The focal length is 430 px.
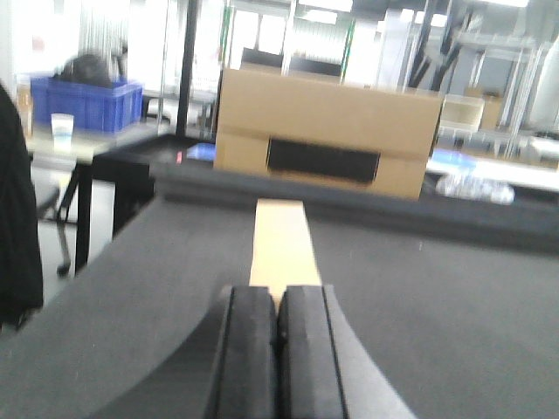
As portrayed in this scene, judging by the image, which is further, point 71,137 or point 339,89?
point 71,137

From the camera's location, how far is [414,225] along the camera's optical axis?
954 millimetres

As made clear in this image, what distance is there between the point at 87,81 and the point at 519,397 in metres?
1.536

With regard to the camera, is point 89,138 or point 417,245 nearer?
point 417,245

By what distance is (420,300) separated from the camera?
0.658 m

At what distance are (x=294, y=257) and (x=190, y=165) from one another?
0.607 metres

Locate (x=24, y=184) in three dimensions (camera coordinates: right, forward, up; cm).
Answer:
(-54.3, 95.2, 1.4)

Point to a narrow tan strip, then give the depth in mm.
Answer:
(281, 240), 407 mm

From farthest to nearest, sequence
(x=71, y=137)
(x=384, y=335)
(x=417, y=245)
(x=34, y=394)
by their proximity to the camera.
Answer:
(x=71, y=137) > (x=417, y=245) > (x=384, y=335) > (x=34, y=394)

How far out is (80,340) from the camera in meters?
0.459

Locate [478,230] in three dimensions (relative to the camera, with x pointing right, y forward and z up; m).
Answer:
(0.452, 0.950, -0.086)

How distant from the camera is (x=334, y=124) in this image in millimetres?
920

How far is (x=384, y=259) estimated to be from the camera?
791 mm

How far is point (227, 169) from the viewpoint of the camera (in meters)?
0.938

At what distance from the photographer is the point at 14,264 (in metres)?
0.929

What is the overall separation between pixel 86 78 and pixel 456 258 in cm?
133.4

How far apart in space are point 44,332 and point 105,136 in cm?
117.2

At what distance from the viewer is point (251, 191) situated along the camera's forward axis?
93.5 centimetres
